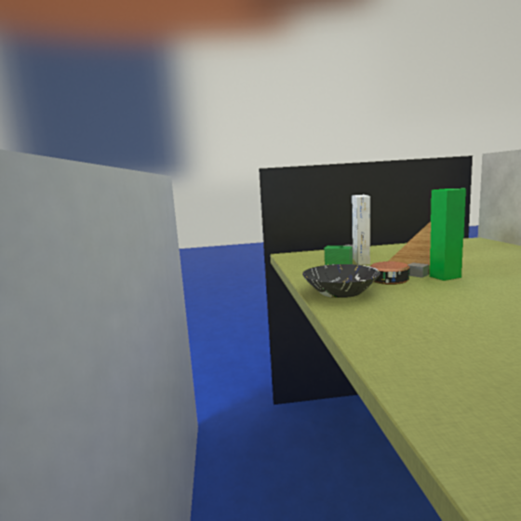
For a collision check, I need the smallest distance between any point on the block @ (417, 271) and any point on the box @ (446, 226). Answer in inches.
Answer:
0.4 in
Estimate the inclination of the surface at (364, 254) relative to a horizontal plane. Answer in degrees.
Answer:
90 degrees
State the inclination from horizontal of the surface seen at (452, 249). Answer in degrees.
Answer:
90 degrees
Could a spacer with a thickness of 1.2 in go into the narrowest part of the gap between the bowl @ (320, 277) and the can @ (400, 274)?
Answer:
no
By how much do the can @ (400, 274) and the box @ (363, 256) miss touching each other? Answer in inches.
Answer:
4.9 in
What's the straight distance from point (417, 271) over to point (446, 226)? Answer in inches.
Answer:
4.8 in
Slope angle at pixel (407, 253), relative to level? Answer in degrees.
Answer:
90 degrees
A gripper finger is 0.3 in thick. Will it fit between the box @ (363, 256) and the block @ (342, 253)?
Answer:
yes
